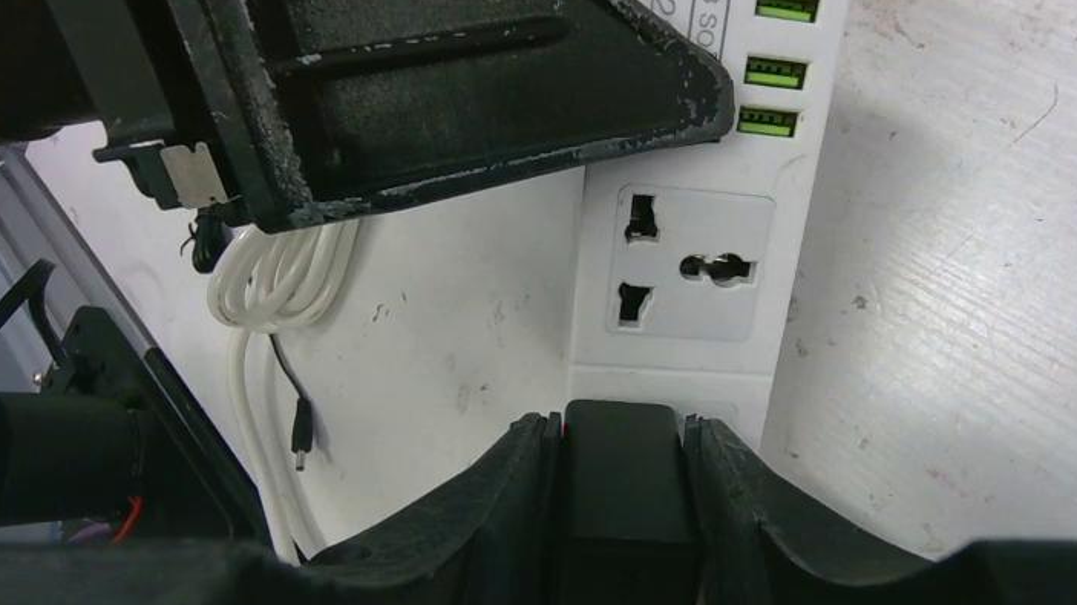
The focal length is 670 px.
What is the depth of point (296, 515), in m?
0.300
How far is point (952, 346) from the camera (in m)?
0.187
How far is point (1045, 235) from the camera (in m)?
0.179
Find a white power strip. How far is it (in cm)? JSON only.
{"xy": [693, 210], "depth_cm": 13.7}
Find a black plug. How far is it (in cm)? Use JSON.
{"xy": [625, 549], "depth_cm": 11.2}
